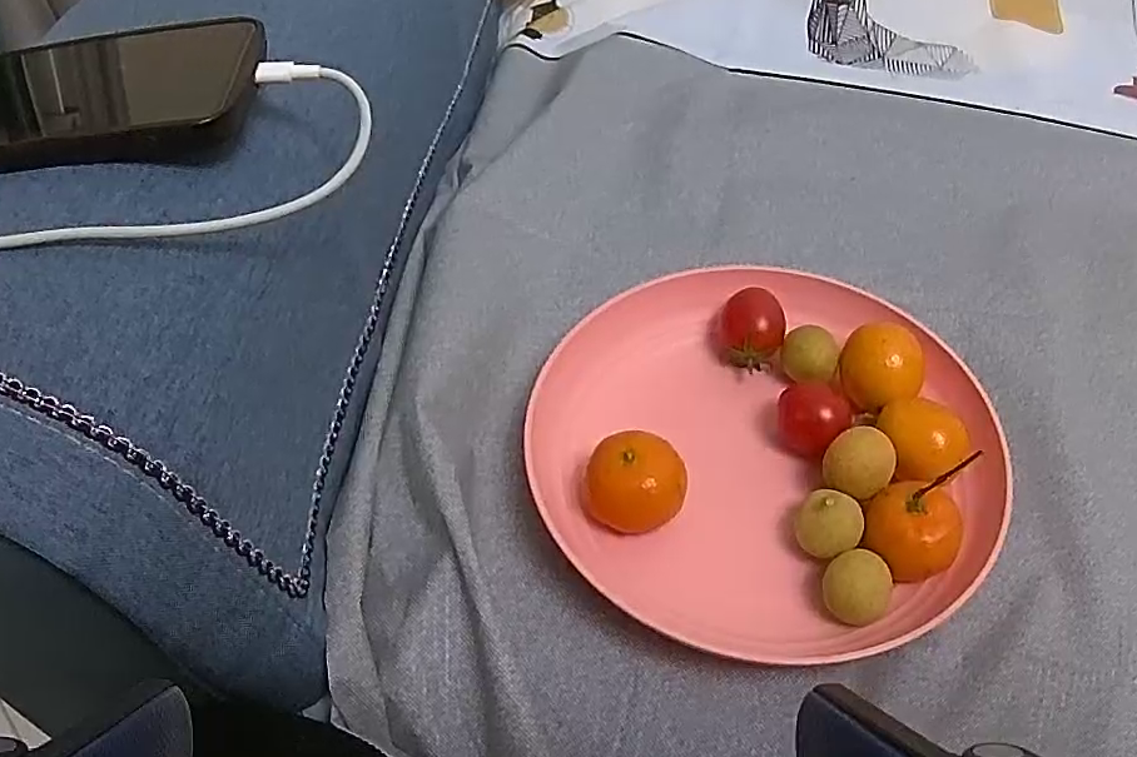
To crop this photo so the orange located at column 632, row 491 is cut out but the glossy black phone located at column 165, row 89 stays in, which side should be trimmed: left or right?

right

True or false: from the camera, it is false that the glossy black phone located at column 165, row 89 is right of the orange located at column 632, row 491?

true

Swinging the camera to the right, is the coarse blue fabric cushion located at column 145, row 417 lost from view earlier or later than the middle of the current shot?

earlier

